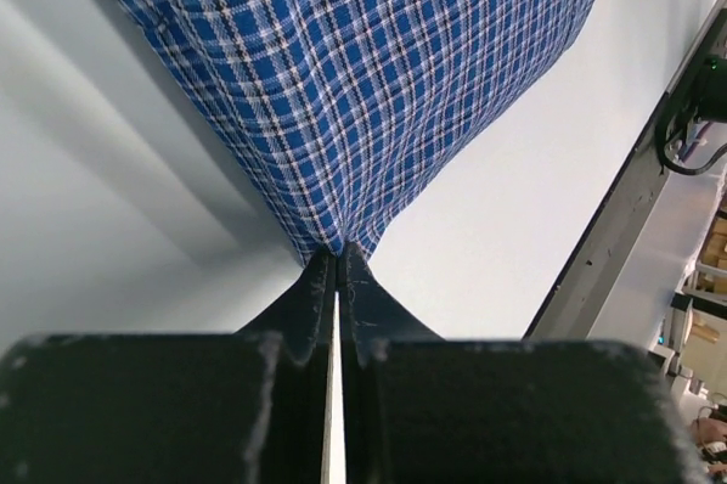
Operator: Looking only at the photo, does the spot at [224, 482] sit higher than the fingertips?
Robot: No.
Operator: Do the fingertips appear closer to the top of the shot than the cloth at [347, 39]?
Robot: No.
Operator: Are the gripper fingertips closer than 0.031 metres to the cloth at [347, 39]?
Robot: No.
